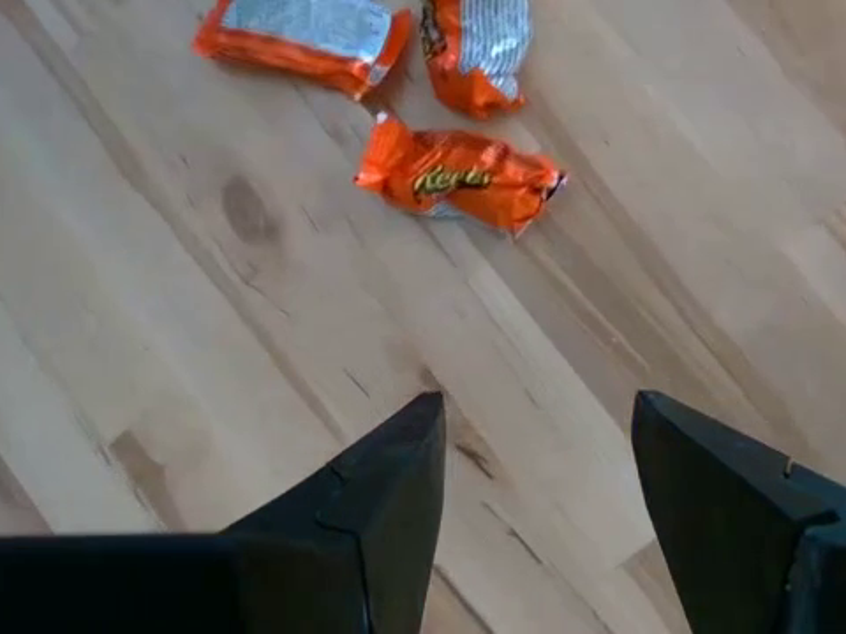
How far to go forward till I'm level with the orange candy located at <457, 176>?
114 millimeters

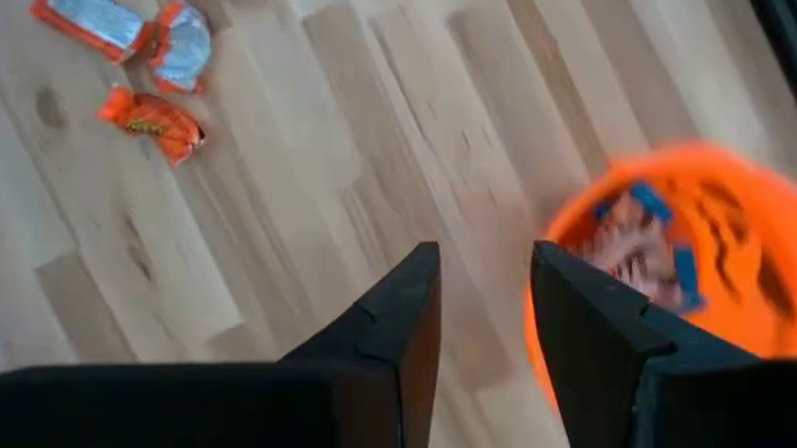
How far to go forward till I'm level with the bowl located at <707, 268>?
169 millimeters

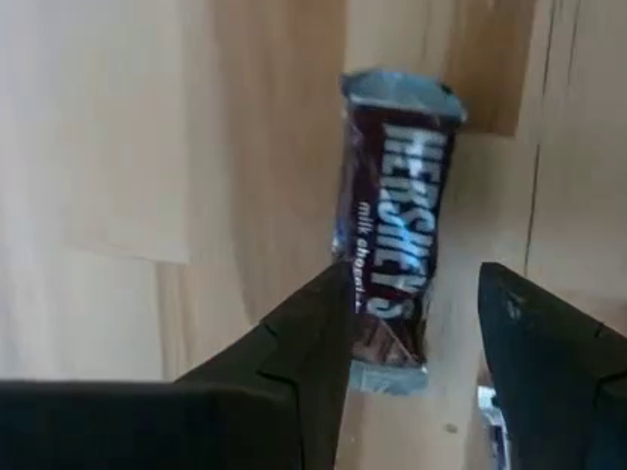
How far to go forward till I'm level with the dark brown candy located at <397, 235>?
15 millimeters

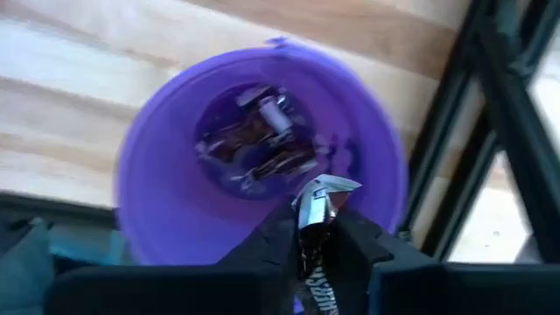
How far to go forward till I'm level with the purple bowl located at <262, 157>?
119 millimeters

